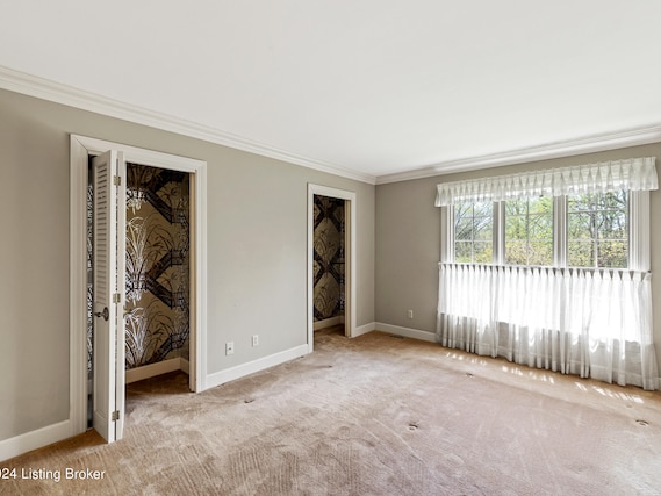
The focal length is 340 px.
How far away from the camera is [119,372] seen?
2470mm

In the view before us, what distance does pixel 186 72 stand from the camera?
220 cm

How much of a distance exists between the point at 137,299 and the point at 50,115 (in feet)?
6.18

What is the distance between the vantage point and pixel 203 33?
5.82 ft

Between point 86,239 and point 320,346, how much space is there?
2967 mm

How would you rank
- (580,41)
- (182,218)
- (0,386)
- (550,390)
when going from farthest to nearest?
(182,218) → (550,390) → (0,386) → (580,41)

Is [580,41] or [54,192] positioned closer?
[580,41]

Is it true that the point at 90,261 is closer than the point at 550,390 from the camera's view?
Yes

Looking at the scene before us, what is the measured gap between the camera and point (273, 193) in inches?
154

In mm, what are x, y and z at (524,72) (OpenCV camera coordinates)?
(1224, -1103, 2056)

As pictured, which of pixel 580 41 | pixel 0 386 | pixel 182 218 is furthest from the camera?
pixel 182 218

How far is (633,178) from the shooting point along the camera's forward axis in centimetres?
314

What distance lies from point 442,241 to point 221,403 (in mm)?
3342

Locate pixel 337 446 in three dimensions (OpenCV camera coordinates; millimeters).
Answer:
(54, 1382, 2334)

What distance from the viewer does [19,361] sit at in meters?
2.34

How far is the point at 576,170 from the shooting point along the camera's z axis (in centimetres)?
348

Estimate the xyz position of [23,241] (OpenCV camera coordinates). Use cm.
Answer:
(-205, -5, 236)

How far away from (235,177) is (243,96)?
1.15 metres

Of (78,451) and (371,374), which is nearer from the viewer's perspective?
(78,451)

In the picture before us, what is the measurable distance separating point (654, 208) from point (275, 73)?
144 inches

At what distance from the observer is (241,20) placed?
167 centimetres

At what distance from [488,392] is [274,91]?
3.22 meters

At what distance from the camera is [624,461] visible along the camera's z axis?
2088 millimetres
